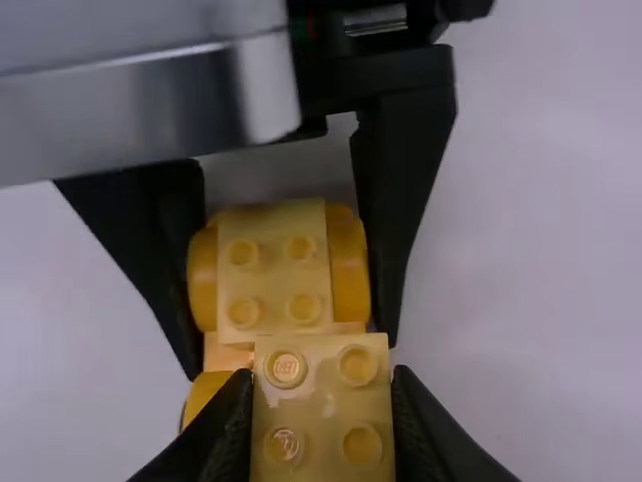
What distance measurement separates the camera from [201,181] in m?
0.14

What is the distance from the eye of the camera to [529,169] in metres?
0.16

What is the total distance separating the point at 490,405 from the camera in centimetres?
13.4

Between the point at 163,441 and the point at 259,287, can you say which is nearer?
the point at 259,287

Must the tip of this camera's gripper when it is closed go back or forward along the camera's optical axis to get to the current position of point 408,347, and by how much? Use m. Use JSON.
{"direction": "forward", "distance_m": 0.047}

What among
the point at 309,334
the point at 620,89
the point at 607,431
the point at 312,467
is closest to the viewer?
the point at 312,467

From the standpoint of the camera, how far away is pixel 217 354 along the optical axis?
0.376ft

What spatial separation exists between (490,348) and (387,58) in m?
0.10

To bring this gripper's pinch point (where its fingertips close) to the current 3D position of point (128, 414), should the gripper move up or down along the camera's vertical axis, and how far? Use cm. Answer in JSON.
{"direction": "down", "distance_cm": 2.5}

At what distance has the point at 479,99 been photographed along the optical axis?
0.580 ft

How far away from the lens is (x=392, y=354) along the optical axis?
0.464 feet

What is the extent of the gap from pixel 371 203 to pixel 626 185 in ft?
0.40

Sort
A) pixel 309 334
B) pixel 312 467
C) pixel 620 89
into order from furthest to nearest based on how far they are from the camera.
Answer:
pixel 620 89 → pixel 309 334 → pixel 312 467

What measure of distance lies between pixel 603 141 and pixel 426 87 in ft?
0.40

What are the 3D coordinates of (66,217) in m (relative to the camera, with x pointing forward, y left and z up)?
(0.168, 0.110, 0.012)

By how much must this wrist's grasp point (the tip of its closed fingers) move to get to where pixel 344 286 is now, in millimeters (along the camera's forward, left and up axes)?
(15, -6, 23)

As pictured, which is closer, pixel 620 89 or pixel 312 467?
pixel 312 467

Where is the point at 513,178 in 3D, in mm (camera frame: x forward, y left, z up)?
(163, -79, 28)

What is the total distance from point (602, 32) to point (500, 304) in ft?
0.48

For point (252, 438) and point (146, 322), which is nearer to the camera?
point (252, 438)

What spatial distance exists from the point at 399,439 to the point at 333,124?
0.13 meters

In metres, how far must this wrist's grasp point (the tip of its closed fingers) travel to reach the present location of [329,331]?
0.02

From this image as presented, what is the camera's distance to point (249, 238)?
0.367 feet

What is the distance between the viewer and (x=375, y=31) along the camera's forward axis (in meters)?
0.09

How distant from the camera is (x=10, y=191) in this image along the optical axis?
0.17 metres

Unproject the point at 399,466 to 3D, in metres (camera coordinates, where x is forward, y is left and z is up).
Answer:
(0.086, -0.017, -0.048)
